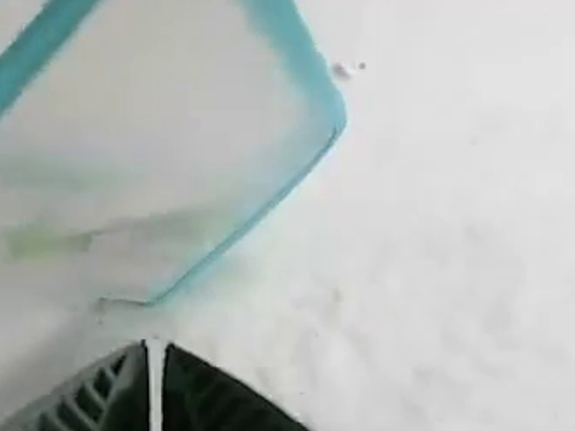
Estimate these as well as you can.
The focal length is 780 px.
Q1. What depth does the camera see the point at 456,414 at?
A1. ~339 mm

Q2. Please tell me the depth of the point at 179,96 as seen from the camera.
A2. ~420 mm

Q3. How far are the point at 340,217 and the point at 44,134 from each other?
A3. ~162 mm

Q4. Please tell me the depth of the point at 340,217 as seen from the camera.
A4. ~383 mm

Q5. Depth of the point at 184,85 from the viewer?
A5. ~423 mm

